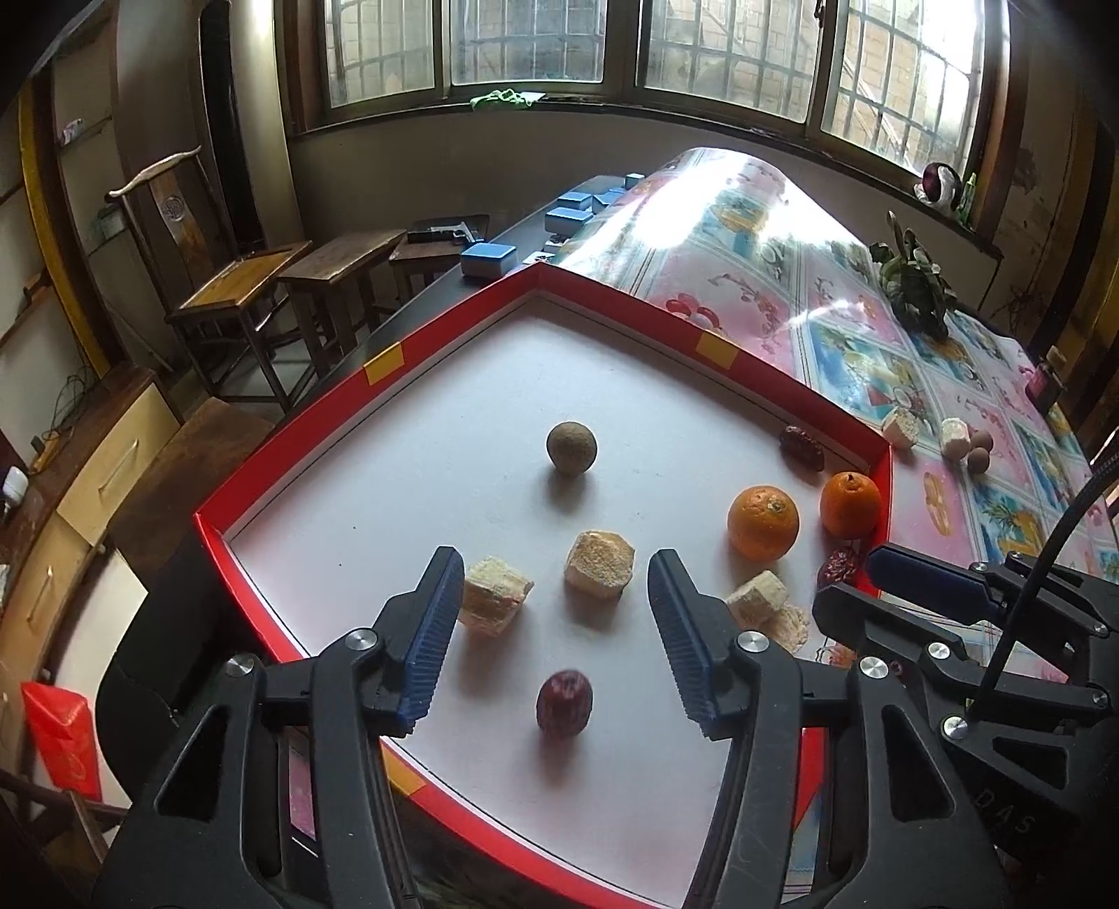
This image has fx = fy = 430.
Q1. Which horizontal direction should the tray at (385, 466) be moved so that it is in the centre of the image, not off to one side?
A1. right

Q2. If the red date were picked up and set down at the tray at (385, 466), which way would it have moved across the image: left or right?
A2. left

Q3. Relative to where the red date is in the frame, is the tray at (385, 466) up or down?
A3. up

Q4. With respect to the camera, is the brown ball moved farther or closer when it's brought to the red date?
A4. closer

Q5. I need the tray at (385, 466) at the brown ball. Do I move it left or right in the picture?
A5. right

